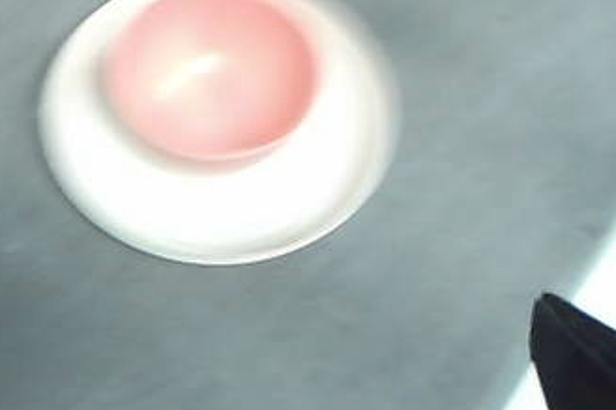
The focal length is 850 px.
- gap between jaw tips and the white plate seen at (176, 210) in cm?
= 35.9
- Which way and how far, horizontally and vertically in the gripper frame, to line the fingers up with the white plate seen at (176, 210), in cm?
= left: 2.9, down: 14.6
